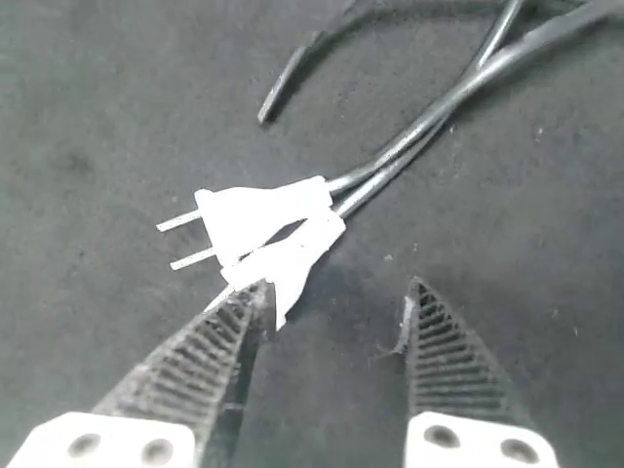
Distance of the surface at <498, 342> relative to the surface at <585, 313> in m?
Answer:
Around 0.027 m.
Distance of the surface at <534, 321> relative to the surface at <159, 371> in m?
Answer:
Around 0.109 m.
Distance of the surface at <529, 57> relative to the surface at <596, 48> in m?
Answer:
Around 0.019 m.
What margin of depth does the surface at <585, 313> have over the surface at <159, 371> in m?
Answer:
Around 0.045 m.
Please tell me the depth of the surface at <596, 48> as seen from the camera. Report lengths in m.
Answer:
Around 0.127 m.
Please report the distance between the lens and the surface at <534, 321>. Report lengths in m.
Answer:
Around 0.135 m.
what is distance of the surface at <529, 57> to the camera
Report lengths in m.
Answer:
Around 0.130 m.
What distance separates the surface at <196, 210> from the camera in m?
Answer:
Around 0.145 m.
